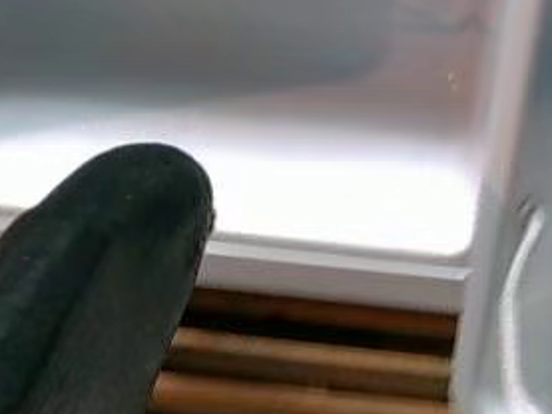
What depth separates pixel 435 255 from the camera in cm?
39.7

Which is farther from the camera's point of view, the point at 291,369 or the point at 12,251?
the point at 291,369

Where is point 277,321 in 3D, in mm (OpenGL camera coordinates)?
(2, -57, -421)

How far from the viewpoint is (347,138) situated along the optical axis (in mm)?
501

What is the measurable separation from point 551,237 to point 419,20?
1.124 ft

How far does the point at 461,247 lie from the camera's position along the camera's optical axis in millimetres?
402

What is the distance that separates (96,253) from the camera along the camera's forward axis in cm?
7.4

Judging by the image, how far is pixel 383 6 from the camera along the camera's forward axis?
0.53 m

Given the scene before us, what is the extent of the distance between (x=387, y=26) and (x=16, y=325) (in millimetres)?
500

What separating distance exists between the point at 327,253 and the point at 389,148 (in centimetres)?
10.7

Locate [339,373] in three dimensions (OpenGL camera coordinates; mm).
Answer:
(31, -77, -388)

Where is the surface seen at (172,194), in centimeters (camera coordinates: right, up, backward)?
(-1.1, 0.2, -9.0)

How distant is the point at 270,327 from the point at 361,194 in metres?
0.09

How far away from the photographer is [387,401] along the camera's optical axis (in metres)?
0.38

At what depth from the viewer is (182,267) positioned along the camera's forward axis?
9.7cm

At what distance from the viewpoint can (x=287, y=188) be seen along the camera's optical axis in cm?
45.2

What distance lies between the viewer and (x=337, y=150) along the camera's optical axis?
0.49 m

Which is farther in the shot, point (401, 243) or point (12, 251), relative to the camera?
point (401, 243)

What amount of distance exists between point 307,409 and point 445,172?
0.16m

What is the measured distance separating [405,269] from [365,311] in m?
0.03
